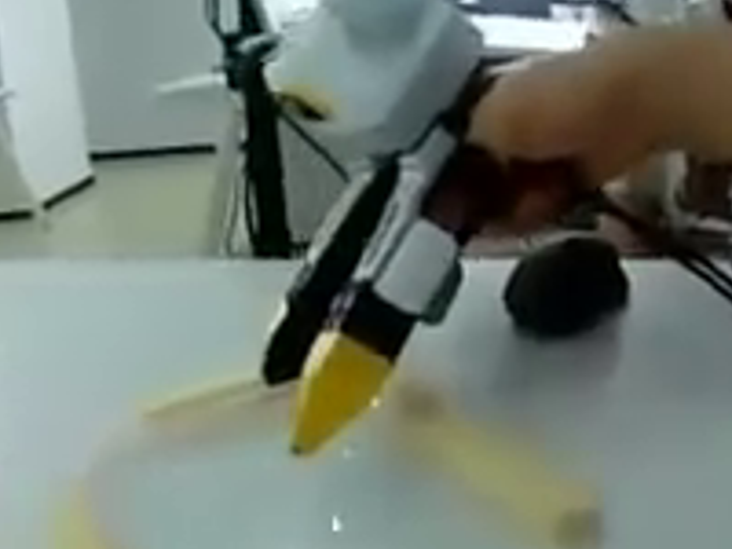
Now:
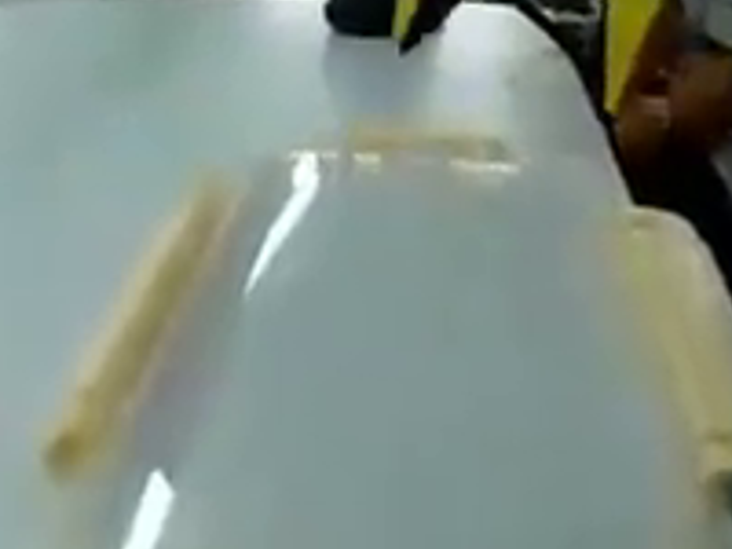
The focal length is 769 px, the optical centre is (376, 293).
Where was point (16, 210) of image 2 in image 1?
out of view
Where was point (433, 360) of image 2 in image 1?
out of view
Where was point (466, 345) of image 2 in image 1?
out of view
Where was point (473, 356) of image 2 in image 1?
out of view
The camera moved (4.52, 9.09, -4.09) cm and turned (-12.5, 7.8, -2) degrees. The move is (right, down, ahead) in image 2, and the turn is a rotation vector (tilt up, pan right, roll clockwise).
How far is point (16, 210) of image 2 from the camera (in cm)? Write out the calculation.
In image 1: out of view, so can't triangulate
Depth ≈ 27.1 cm
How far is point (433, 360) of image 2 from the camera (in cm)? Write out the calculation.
In image 1: out of view, so can't triangulate
Depth ≈ 20.7 cm
